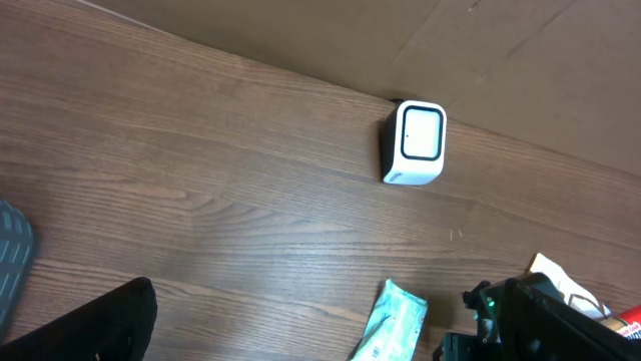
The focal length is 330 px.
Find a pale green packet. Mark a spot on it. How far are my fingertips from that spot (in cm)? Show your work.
Where the fingertips would meet: pixel (319, 296), depth: about 9.5 cm
Pale green packet: pixel (395, 324), depth: about 49.7 cm
Forward = object depth - fingertip depth = 49.7 - 9.5 = 40.2 cm
Right of the fingertips: about 11.1 cm
Down from the fingertips: about 18.5 cm
Straight-line distance = sqrt(forward^2 + right^2 + down^2) = sqrt(40.2^2 + 11.1^2 + 18.5^2) = 45.6 cm
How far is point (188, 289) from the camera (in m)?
0.439
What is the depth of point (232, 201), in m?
0.490
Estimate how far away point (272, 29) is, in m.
0.509
